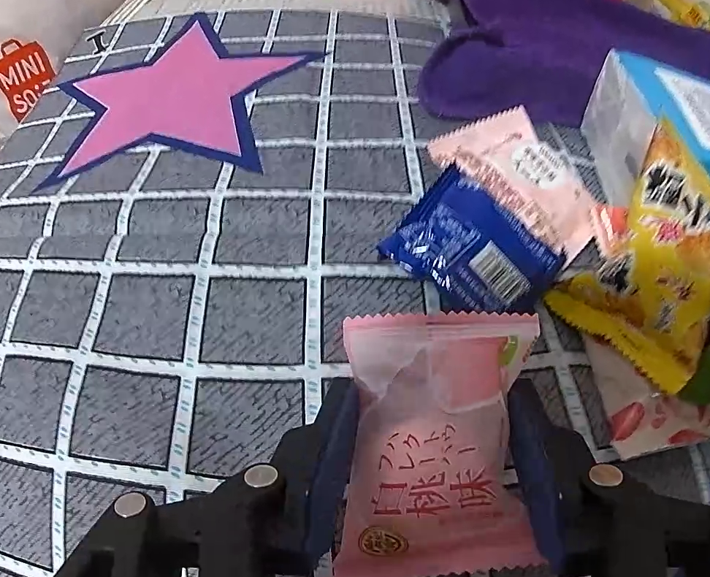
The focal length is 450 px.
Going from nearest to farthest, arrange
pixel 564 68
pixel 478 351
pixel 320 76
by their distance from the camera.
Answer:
pixel 478 351
pixel 564 68
pixel 320 76

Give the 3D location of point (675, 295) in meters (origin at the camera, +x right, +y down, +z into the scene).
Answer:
(0.094, 0.003, 0.109)

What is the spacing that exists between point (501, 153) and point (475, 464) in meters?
0.133

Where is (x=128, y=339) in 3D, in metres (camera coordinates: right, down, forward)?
(-0.081, 0.018, 0.144)

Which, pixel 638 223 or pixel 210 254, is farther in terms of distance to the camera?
pixel 210 254

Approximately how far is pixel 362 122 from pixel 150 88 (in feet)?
0.452

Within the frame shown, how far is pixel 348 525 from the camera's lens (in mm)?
95

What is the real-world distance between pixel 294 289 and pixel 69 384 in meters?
0.090

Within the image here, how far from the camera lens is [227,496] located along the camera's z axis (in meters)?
0.072

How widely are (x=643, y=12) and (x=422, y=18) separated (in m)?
0.233

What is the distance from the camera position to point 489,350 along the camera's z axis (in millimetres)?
105

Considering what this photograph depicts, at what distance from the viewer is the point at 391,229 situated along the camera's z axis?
175mm

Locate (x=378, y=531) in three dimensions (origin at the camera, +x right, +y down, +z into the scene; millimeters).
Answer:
(3, 56, 93)

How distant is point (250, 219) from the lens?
0.176 metres

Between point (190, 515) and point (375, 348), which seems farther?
point (375, 348)

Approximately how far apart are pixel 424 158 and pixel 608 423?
13.9 centimetres

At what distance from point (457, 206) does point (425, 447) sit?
0.301ft

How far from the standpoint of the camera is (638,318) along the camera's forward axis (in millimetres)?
119

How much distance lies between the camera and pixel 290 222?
0.176 m

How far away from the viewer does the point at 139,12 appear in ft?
1.039

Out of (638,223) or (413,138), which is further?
(413,138)

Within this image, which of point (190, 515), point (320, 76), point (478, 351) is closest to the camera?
point (190, 515)

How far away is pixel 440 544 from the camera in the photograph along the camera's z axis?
9.1 centimetres
